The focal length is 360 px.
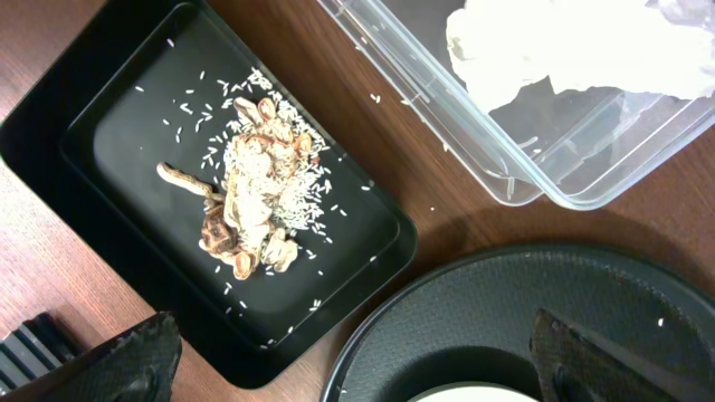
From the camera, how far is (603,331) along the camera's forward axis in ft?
0.965

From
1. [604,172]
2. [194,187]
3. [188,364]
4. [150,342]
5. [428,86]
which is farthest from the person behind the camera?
[188,364]

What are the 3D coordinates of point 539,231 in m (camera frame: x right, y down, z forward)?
(0.145, 0.024, 0.290)

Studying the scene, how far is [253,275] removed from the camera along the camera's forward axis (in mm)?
300

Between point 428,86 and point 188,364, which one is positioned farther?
point 188,364

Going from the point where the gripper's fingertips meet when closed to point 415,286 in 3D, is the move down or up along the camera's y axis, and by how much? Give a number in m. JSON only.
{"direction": "down", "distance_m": 0.034}

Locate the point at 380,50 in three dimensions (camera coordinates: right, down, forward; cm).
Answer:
(1.6, -11.4, 27.3)

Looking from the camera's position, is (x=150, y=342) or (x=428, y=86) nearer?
(x=150, y=342)

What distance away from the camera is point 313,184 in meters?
0.287

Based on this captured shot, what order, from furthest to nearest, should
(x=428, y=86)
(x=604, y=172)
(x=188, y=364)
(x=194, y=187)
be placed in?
(x=188, y=364) > (x=194, y=187) > (x=428, y=86) > (x=604, y=172)

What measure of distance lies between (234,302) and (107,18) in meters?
0.228

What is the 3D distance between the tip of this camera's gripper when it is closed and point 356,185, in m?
0.198

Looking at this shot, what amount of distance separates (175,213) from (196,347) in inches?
4.21

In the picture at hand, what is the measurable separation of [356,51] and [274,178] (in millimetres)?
116

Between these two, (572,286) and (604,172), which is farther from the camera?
(572,286)

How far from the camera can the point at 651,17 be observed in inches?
7.67

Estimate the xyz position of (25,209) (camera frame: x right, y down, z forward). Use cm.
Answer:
(-28.3, 0.6, 30.4)

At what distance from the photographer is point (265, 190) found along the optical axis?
274mm

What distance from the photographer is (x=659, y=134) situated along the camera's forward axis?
0.182 metres

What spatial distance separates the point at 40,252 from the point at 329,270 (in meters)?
0.250

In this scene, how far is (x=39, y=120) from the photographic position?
0.879 ft

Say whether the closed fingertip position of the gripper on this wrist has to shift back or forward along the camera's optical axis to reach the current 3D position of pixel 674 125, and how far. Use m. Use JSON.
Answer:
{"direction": "forward", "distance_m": 0.084}

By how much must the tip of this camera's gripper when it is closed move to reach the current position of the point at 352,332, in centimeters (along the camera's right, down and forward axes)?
(-0.4, 7.7, 21.3)

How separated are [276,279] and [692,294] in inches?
12.81

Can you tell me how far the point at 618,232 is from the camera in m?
0.287

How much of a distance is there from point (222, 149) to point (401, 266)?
0.166 meters

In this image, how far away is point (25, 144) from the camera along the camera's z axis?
26.9 cm
